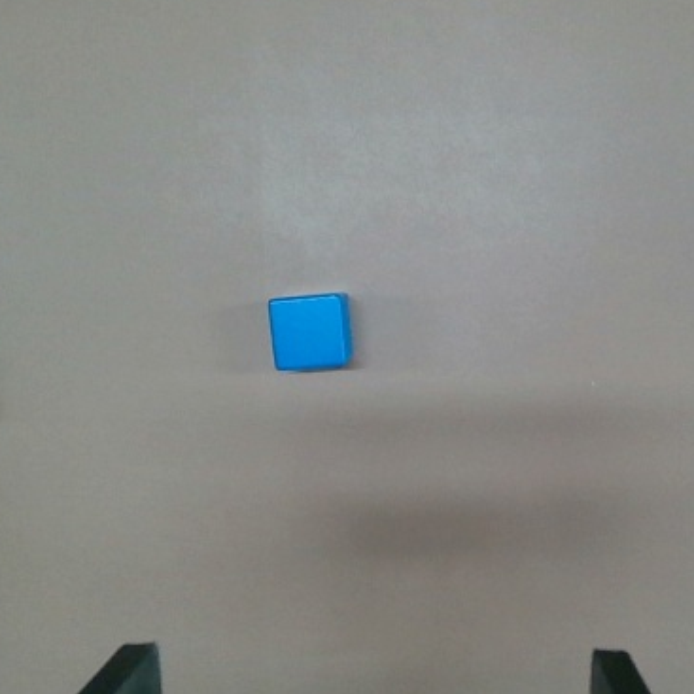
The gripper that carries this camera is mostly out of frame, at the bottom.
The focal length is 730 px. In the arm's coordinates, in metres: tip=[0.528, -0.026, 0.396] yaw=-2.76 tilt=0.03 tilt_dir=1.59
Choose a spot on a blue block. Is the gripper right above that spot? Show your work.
Blue block: pixel (309, 328)
Where the gripper would land: (416, 401)
Offset right in the image ~ -0.072 m
Offset up in the image ~ 0.059 m
Image right, in the arm's axes = (cos(yaw), sin(yaw)) = (cos(-2.76), sin(-2.76)) = (-0.928, -0.372)
Image up, in the arm's axes = (-sin(yaw), cos(yaw)) = (0.372, -0.928)
Move = offset right * image right + offset up * image up = -0.072 * (-0.928, -0.372) + 0.059 * (0.372, -0.928) = (0.089, -0.028) m
Target = tip + move = (0.528, -0.026) + (0.089, -0.028) = (0.617, -0.054) m
Distance to move = sqrt(0.089**2 + (-0.028)**2) = 0.093 m
Lined up (within 0.02 m)? 0.093 >= 0.02, so no
